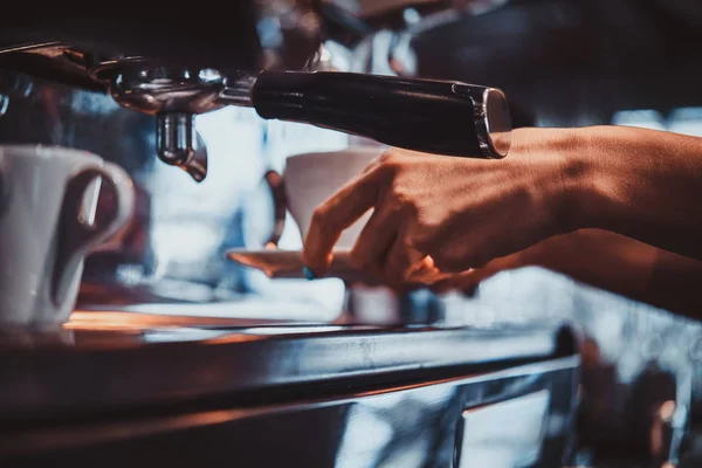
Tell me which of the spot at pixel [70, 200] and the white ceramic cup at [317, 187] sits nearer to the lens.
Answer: the spot at pixel [70, 200]
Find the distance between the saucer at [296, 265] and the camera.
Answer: roughly 0.695 m
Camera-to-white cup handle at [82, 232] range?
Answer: roughly 0.584 m
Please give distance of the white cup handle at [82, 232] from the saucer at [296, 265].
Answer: roughly 0.152 m
